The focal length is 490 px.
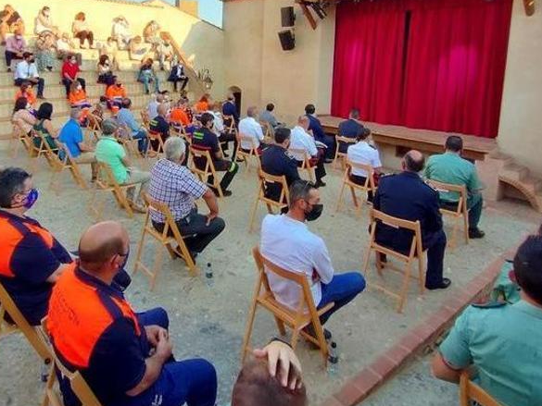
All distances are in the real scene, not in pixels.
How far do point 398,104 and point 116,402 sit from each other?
9505 millimetres

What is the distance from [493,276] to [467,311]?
115 inches

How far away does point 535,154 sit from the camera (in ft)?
24.9

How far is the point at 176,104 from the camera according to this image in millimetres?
10570

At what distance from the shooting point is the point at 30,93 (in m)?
9.67

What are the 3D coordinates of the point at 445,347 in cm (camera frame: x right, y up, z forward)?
(68, -57, 203)

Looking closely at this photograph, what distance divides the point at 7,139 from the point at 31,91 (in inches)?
54.8

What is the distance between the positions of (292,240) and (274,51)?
10.2 meters

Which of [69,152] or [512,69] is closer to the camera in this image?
[69,152]

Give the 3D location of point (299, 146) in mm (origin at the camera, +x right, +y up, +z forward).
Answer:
(403, 816, 7172)

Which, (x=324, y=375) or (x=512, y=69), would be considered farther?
(x=512, y=69)

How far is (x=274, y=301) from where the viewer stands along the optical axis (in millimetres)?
3199

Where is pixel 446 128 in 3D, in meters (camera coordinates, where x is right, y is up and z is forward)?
(3.27, 1.42, 9.65)

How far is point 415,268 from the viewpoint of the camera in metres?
4.77

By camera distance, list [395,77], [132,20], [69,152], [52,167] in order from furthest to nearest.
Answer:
[132,20]
[395,77]
[52,167]
[69,152]

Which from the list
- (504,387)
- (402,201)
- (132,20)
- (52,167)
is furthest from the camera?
(132,20)

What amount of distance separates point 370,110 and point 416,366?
825 centimetres

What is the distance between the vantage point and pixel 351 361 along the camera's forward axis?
10.7 ft

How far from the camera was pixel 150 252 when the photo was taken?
15.7 feet

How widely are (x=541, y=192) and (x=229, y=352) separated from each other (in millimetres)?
5864

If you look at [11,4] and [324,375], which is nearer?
[324,375]

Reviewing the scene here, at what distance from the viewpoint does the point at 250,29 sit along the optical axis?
13.5 m

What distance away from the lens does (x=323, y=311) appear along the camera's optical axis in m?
3.10
